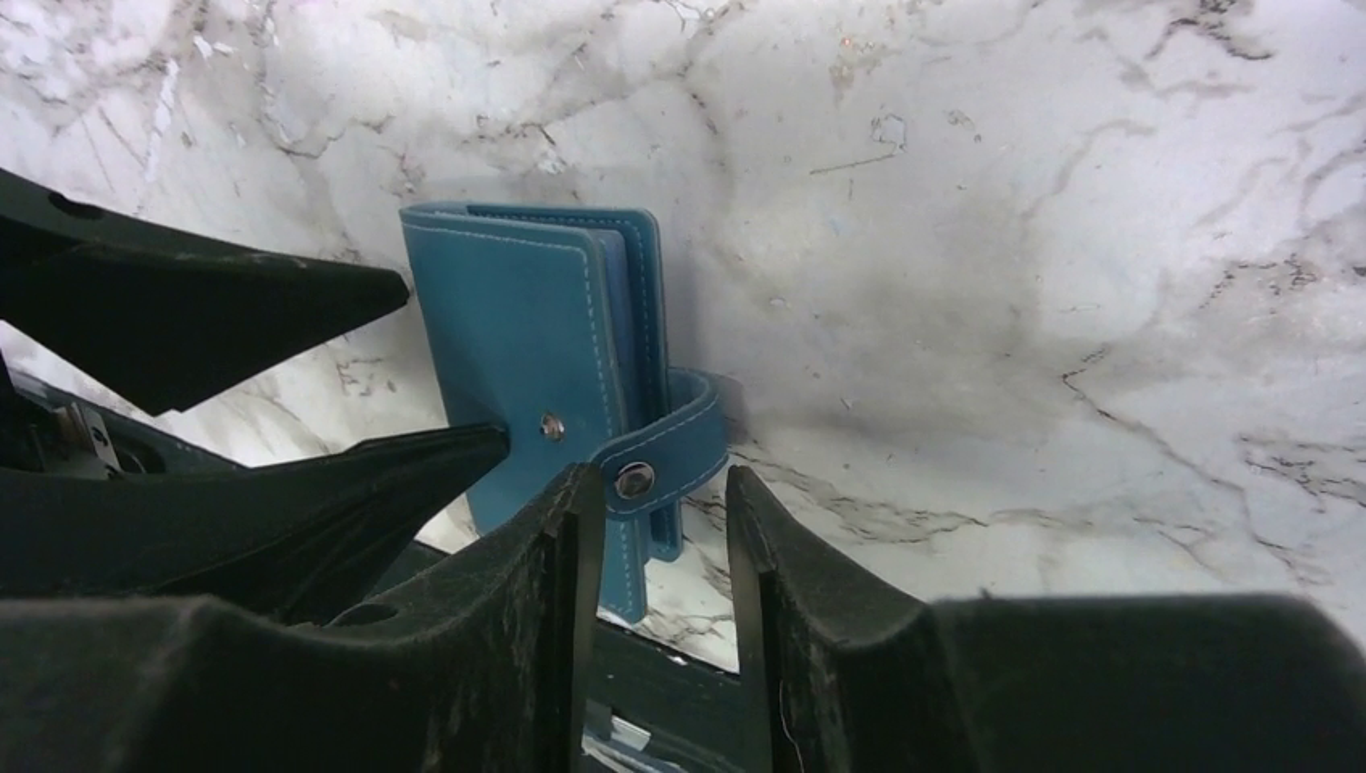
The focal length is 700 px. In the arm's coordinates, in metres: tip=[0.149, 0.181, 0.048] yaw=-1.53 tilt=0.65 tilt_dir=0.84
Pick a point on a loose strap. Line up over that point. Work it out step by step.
Loose strap: pixel (662, 451)
Going straight down, the gripper lands at: (688, 455)
Gap right in the picture ~ -0.004 m
Gap up in the picture ~ 0.002 m
Picture right, in the arm's axes = (cos(yaw), sin(yaw)) = (cos(-1.53), sin(-1.53)) = (0.041, -0.999)
Picture up, in the arm's axes = (-sin(yaw), cos(yaw)) = (0.999, 0.041)
Move = gap right * picture right + gap up * picture up = -0.004 * (0.041, -0.999) + 0.002 * (0.999, 0.041) = (0.002, 0.004) m
Target = tip + move = (0.149, 0.181) + (0.002, 0.004) = (0.151, 0.185) m
Length of the move = sqrt(0.002**2 + 0.004**2) = 0.004 m
Lined up to begin with (within 0.02 m)? 0.004 < 0.02, so yes
